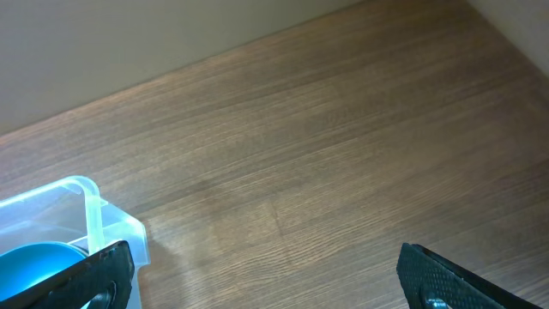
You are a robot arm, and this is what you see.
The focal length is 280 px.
<question>In gripper-forward terms, how far away is the container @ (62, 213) from the tips? Answer in centimetres. Tell me briefly.</question>
<answer>18.7 cm in the pointing direction.</answer>
<question>How far left/right must the TCP travel to sit in line with the container? Answer in centimetres. Tell me briefly.</question>
<answer>Looks like 24.3 cm to the left.</answer>
